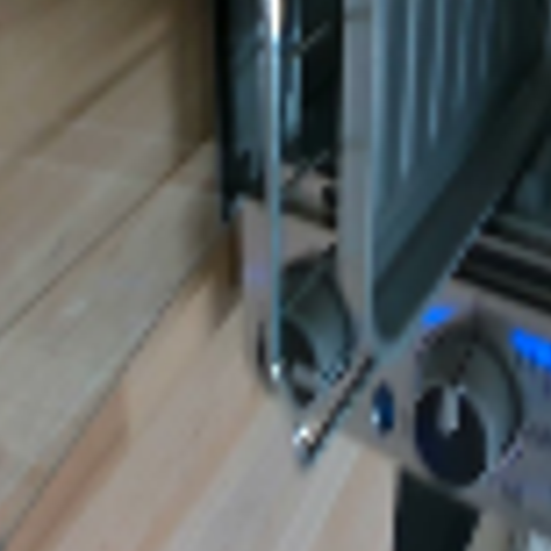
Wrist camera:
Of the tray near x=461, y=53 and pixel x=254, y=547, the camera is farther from pixel x=254, y=547.
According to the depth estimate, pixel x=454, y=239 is 29.2 centimeters from the camera.
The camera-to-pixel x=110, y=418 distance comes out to 33.8 centimeters.
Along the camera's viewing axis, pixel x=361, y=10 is 21.3 centimeters out.
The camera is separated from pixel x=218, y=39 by 34.1 centimeters.
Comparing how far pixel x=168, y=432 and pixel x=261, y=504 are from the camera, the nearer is pixel x=168, y=432.
